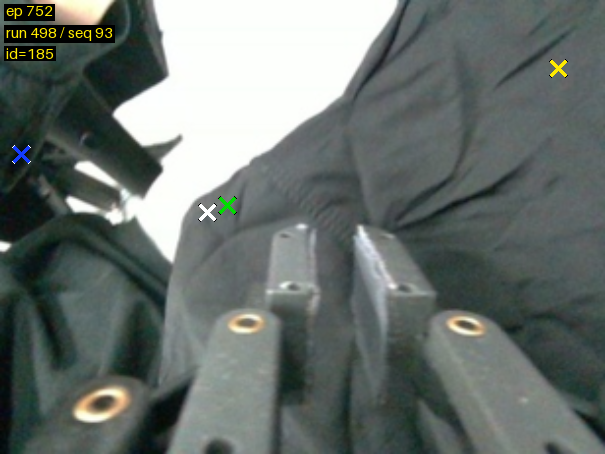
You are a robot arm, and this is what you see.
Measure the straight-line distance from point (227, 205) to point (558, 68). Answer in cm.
approximately 13.3 cm
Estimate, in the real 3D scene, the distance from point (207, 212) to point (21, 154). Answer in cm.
approximately 20.3 cm
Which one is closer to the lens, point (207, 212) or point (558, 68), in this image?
point (558, 68)
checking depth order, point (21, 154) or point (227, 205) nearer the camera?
point (227, 205)
